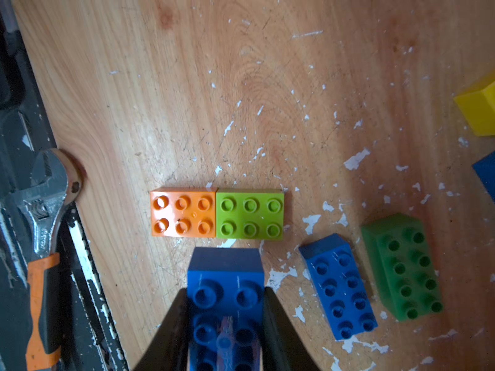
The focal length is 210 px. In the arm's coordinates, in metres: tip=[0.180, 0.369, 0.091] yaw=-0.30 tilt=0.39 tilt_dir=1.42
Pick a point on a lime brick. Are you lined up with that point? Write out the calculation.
Lime brick: at (249, 213)
Where the gripper would land: (228, 300)
Gap right in the picture ≈ 0.011 m
Gap up in the picture ≈ 0.024 m
Picture right, in the arm's axes = (cos(yaw), sin(yaw)) = (cos(-0.30), sin(-0.30)) = (0.955, -0.296)
Picture up, in the arm's axes = (-sin(yaw), cos(yaw)) = (0.296, 0.955)
Move = gap right × picture right + gap up × picture up = 0.011 × (0.955, -0.296) + 0.024 × (0.296, 0.955) = (0.018, 0.020) m
Goal = tip + move = (0.180, 0.369) + (0.018, 0.020) = (0.198, 0.389) m
Length of the move = √(0.018² + 0.020²) = 0.027 m
Lined up (within 0.02 m)? 0.027 ≥ 0.02, so no
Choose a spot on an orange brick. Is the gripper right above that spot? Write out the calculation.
Orange brick: at (182, 212)
Where the gripper would land: (228, 300)
Gap right in the picture ≈ -0.037 m
Gap up in the picture ≈ 0.024 m
Picture right, in the arm's axes = (cos(yaw), sin(yaw)) = (cos(-0.30), sin(-0.30)) = (0.955, -0.296)
Picture up, in the arm's axes = (-sin(yaw), cos(yaw)) = (0.296, 0.955)
Move = gap right × picture right + gap up × picture up = -0.037 × (0.955, -0.296) + 0.024 × (0.296, 0.955) = (-0.028, 0.034) m
Goal = tip + move = (0.180, 0.369) + (-0.028, 0.034) = (0.152, 0.403) m
Length of the move = √((-0.028)² + 0.034²) = 0.044 m
Lined up (within 0.02 m)? 0.044 ≥ 0.02, so no
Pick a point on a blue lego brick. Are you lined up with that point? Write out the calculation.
Blue lego brick: at (225, 275)
Where the gripper would land: (228, 300)
Gap right in the picture ≈ -0.001 m
Gap up in the picture ≈ 0.016 m
Picture right, in the arm's axes = (cos(yaw), sin(yaw)) = (cos(-0.30), sin(-0.30)) = (0.955, -0.296)
Picture up, in the arm's axes = (-sin(yaw), cos(yaw)) = (0.296, 0.955)
Move = gap right × picture right + gap up × picture up = -0.001 × (0.955, -0.296) + 0.016 × (0.296, 0.955) = (0.004, 0.016) m
Goal = tip + move = (0.180, 0.369) + (0.004, 0.016) = (0.184, 0.385) m
Length of the move = √(0.004² + 0.016²) = 0.016 m
Lined up (within 0.02 m)? 0.016 < 0.02, so yes
